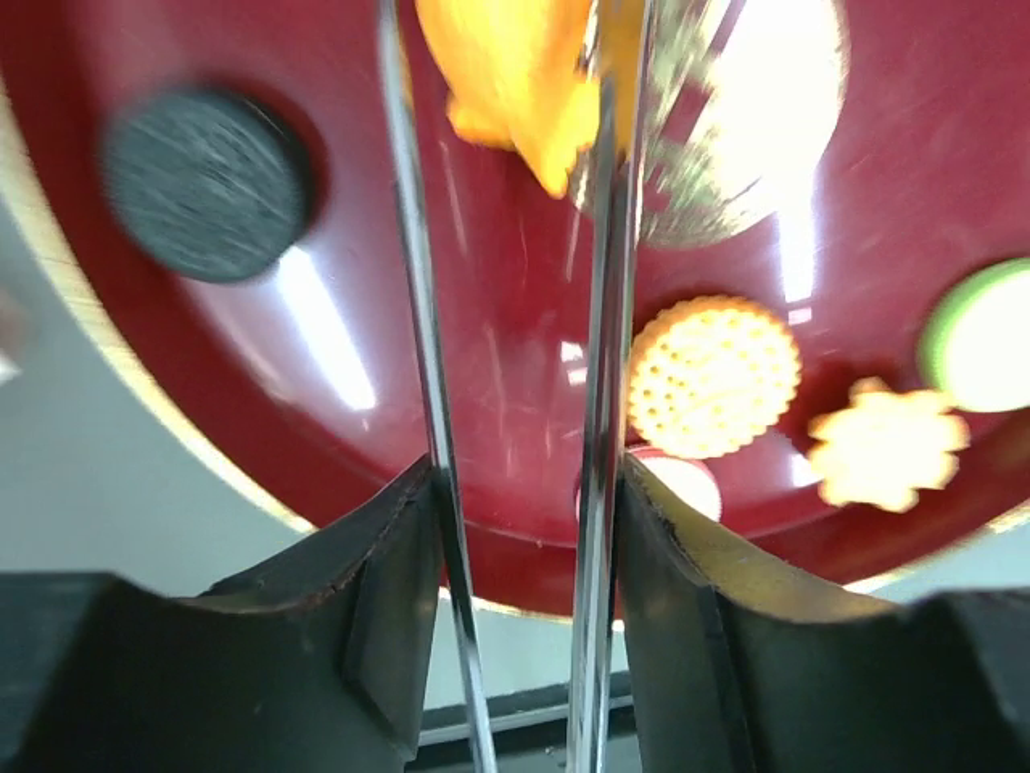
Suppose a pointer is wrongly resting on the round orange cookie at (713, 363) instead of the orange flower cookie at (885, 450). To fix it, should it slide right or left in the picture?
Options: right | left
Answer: right
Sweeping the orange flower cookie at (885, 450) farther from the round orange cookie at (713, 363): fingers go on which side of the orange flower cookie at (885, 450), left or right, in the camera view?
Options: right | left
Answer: left
